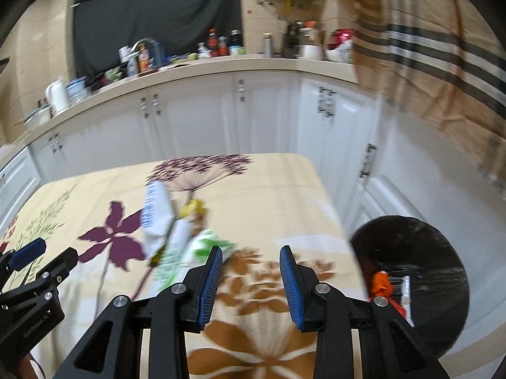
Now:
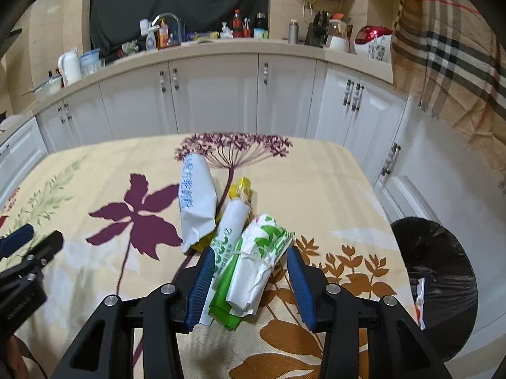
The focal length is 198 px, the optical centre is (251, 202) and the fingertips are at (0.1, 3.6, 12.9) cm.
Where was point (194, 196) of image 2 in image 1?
[154, 217]
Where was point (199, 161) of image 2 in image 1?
[159, 187]
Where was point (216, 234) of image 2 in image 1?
[166, 248]
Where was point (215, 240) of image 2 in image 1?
[165, 253]
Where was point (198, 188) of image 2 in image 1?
[157, 211]
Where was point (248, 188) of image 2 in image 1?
[200, 207]
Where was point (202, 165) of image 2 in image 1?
[162, 191]
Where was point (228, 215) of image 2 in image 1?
[175, 232]
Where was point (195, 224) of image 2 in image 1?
[152, 241]
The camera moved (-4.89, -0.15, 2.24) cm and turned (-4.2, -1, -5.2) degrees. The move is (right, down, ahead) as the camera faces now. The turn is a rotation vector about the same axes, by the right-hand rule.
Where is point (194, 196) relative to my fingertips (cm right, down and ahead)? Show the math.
In image 1: (154, 217)
Lens distortion: too large to triangulate
Depth by eye: about 16.9 cm
Right of the camera = (x - centre x) * depth / focal length = (194 - 251) * 16.9 / 198 = -4.9 cm
Down from the camera = (y - centre y) * depth / focal length = (196 - 202) * 16.9 / 198 = -0.5 cm
Offset = (right, down, depth) - fingertips = (-4.9, -0.5, 16.9) - (0.1, 3.6, 12.9) = (-5.0, -4.1, 4.0) cm
Would closing now pinch that exact spot? no
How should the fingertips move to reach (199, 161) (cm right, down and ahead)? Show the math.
In image 1: (159, 187)
Lens distortion: too large to triangulate
Depth by eye: about 19.7 cm
Right of the camera: about -5.4 cm
Down from the camera: about -4.2 cm
Offset = (right, down, depth) - fingertips = (-5.4, -4.2, 19.7) - (0.1, 3.6, 12.9) = (-5.5, -7.8, 6.8) cm
Would closing now pinch that exact spot? no
